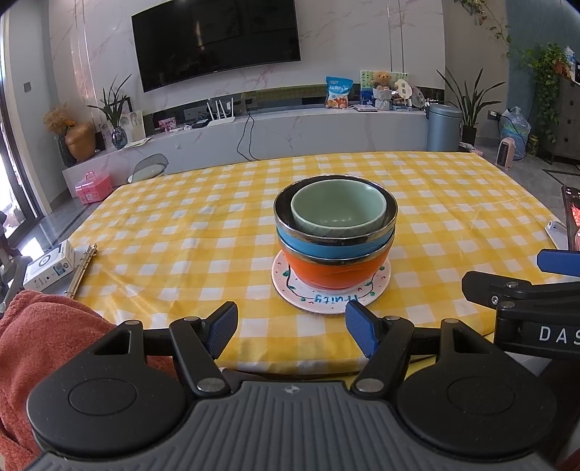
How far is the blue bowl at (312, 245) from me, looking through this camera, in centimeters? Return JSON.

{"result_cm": 21.8}

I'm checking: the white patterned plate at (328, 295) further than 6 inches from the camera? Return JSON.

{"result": true}

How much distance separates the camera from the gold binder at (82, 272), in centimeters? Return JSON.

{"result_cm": 34.5}

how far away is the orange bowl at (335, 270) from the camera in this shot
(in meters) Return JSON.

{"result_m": 0.228}

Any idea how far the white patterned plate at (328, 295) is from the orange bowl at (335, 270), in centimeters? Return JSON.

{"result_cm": 5.8}

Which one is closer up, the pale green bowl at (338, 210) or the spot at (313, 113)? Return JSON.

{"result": "pale green bowl at (338, 210)"}

